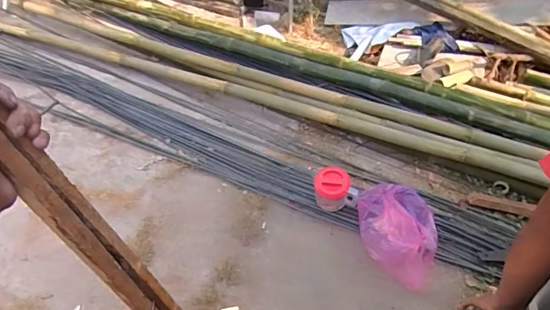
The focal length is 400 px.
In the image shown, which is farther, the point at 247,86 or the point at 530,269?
the point at 247,86

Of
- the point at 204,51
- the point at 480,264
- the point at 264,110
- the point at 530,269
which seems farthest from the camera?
the point at 204,51

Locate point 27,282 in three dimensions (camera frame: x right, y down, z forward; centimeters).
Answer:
(-86.7, 44.9, 143.7)

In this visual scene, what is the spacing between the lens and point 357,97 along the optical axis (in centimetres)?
185.1

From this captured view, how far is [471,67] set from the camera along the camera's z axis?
1992mm

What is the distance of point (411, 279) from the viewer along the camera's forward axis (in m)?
1.390

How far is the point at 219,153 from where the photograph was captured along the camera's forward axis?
5.960ft

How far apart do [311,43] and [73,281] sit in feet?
5.624

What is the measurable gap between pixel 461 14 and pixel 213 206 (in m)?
1.600

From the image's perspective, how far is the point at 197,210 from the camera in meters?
1.629

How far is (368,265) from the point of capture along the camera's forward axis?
1.443 m

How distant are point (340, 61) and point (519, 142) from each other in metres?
0.873

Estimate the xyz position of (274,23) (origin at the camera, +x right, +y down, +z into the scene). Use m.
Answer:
(-0.004, -0.812, 2.498)

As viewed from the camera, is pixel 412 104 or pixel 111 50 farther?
pixel 111 50

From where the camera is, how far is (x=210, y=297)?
1393 millimetres

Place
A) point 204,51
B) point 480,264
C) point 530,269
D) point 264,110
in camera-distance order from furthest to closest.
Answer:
point 204,51 > point 264,110 > point 480,264 > point 530,269

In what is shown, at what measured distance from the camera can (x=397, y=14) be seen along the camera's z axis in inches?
86.91

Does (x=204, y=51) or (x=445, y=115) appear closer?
(x=445, y=115)

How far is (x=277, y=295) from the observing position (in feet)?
4.605

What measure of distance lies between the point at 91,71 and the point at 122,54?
0.185m

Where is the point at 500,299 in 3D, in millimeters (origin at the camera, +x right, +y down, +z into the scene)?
(441, 282, 763)

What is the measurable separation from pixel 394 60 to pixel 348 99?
1.535 ft

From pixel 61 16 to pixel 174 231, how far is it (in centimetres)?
165.8
